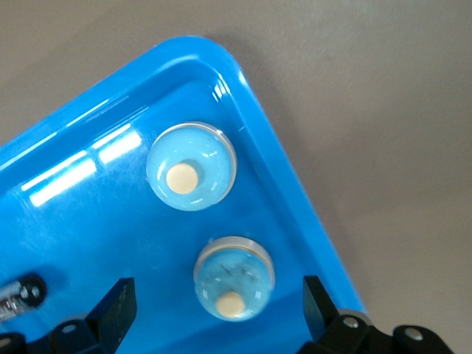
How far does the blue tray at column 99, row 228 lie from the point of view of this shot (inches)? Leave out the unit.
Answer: 9.3
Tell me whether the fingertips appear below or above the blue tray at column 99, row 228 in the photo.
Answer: below
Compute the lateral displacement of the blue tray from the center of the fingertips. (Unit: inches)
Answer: left by 4.1
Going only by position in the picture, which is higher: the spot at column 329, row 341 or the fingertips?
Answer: the fingertips
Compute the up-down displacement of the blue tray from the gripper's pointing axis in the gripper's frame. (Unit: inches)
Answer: up by 0.4
